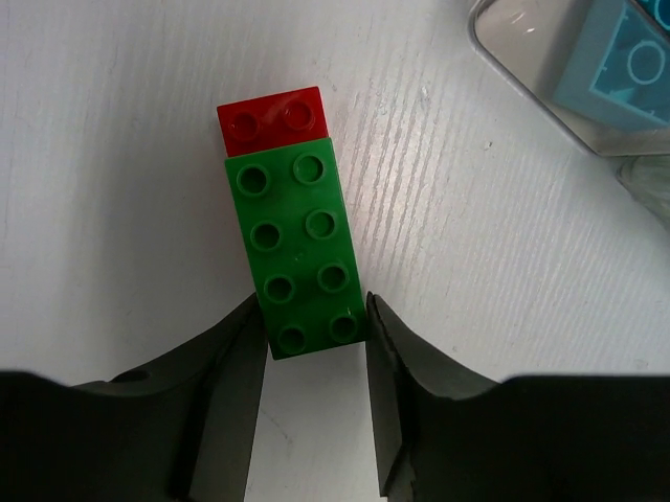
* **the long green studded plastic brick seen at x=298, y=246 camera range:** 12.2 centimeters.
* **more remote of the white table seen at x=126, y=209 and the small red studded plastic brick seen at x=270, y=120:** The white table.
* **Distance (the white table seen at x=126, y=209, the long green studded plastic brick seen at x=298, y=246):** 6.9 centimeters.
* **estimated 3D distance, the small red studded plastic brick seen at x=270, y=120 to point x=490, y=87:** 8.4 centimeters.
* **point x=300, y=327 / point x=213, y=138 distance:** 7.3 centimeters.
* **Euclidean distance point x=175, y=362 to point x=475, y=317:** 12.2 centimeters.
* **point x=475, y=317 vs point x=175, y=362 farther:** Point x=475, y=317.
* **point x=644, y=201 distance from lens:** 15.9 centimeters.
